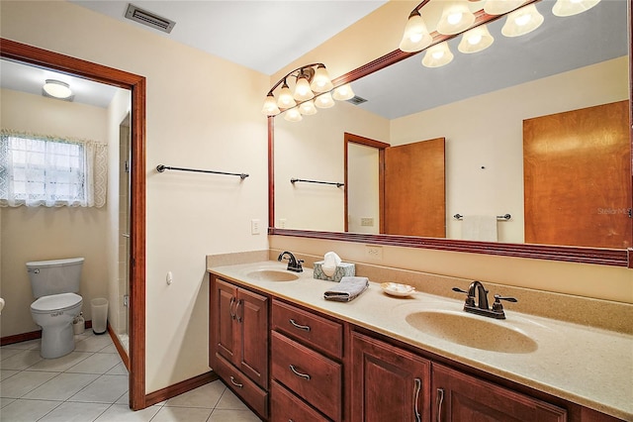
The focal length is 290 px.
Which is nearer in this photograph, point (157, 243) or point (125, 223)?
point (157, 243)

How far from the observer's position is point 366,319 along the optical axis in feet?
3.73

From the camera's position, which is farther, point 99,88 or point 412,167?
point 99,88

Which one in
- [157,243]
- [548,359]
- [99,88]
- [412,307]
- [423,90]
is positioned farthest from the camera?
[99,88]

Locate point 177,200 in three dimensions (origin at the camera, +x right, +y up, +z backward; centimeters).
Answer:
(-99, 7, -207)

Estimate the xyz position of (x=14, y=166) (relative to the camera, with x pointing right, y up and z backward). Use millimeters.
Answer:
(-2912, 424, -2781)

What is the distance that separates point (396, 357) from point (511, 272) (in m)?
0.66

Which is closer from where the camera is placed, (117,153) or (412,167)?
(412,167)

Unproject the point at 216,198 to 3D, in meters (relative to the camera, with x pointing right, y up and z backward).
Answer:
(-0.78, 0.10, -2.25)

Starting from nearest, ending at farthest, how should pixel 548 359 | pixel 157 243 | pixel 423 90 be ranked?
pixel 548 359 < pixel 423 90 < pixel 157 243

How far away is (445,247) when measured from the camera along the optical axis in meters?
1.45

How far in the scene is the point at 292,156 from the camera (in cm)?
244

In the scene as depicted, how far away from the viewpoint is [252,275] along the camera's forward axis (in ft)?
6.78

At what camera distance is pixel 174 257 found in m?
2.05

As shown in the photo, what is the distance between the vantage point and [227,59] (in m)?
2.31

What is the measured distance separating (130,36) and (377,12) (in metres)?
1.59

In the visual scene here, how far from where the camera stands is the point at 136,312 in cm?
189

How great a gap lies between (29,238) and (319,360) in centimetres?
335

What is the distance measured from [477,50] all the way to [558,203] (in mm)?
789

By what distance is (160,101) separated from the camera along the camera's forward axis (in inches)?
79.0

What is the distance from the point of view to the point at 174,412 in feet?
6.09

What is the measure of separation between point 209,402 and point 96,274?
2287 mm

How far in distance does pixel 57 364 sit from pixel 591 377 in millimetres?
3476
